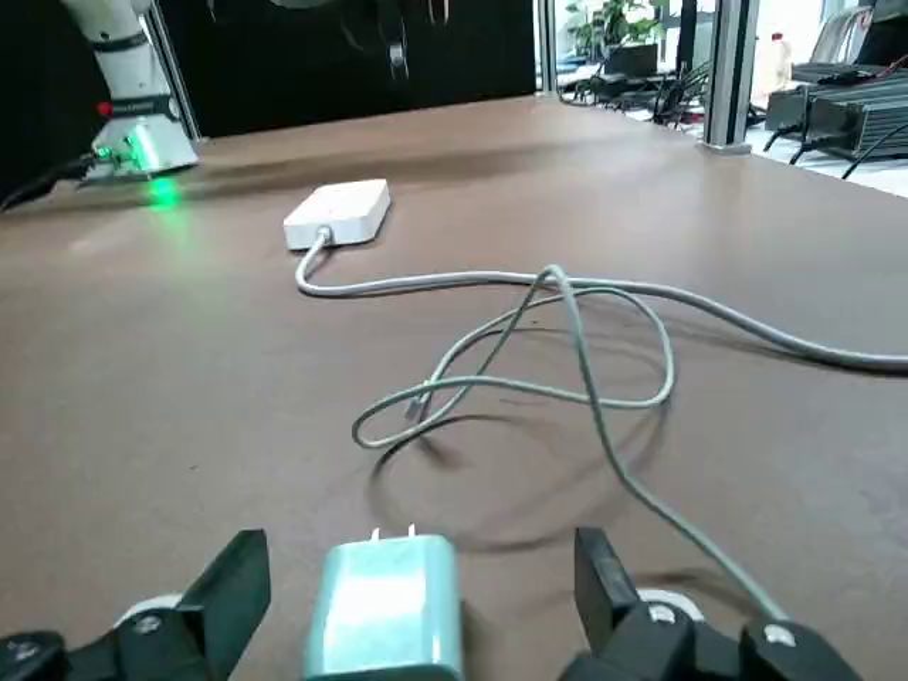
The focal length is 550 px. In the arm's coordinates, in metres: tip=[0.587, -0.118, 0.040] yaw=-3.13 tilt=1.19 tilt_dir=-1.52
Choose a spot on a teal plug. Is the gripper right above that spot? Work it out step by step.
Teal plug: pixel (386, 603)
Spot straight below the gripper: (431, 567)
Offset right in the image ≈ -0.012 m
Offset up in the image ≈ -0.012 m
Image right, in the arm's axes = (cos(yaw), sin(yaw)) = (cos(-3.13), sin(-3.13)) = (-1.000, -0.012)
Image up, in the arm's axes = (-sin(yaw), cos(yaw)) = (0.012, -1.000)
Move = offset right × image right + offset up × image up = -0.012 × (-1.000, -0.012) + (-0.012) × (0.012, -1.000) = (0.012, 0.012) m
Goal = tip + move = (0.587, -0.118) + (0.012, 0.012) = (0.599, -0.106) m
Distance to move = √(0.012² + 0.012²) = 0.017 m
Lined up (within 0.02 m)? 0.017 < 0.02, so yes
